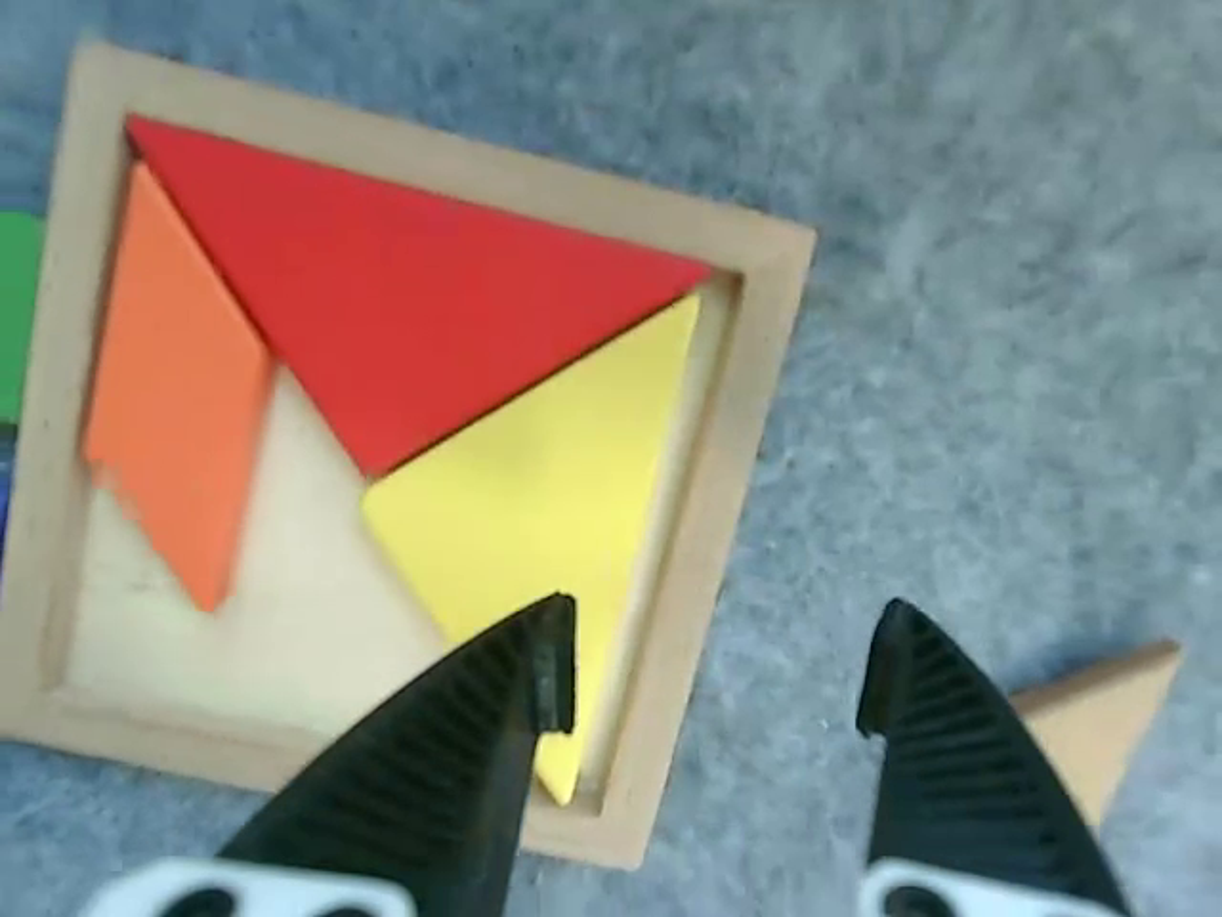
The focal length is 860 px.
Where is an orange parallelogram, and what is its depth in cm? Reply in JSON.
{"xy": [182, 409], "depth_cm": 14.4}
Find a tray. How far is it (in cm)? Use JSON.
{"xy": [461, 176], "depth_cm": 13.9}
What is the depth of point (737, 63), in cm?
14.6
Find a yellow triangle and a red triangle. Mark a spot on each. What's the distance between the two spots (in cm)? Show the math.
Yellow triangle: pixel (545, 497), depth ≈ 14.8 cm
Red triangle: pixel (403, 287), depth ≈ 14.1 cm
Offset in the image plane ≈ 4.1 cm
Depth offset = 14.8 − 14.1 = 0.7 cm
Total distance = √(offset in the image plane² + depth offset²) = √(4.1² + 0.7²) = 4.2 cm
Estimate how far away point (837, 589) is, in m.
0.161
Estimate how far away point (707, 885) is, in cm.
17.1
